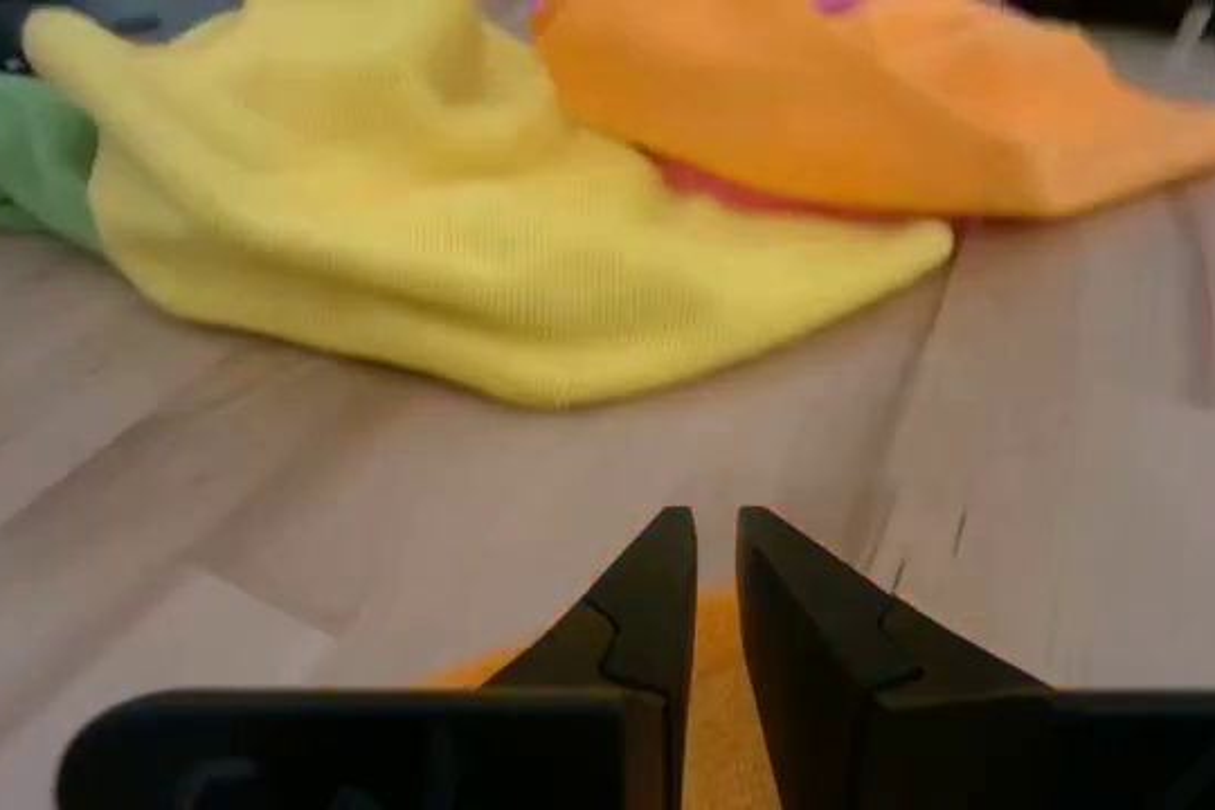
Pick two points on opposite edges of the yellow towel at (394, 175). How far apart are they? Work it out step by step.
True size ~ 23.6 cm
Edge pixels: (60, 90), (873, 299)
Size in pixels = sqrt((873 - 60)**2 + (299 - 90)**2) = 839 px
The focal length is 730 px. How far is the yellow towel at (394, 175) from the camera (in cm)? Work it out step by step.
Depth = focal length * true size / size in pixels = 730 * 23.6 / 839 = 20.5 cm
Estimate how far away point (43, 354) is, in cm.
21.6
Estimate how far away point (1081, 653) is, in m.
0.15
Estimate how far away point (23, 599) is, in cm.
16.0
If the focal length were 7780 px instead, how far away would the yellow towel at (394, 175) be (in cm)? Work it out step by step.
Depth = focal length * true size / size in pixels = 7780 * 23.6 / 839 = 218.8 cm
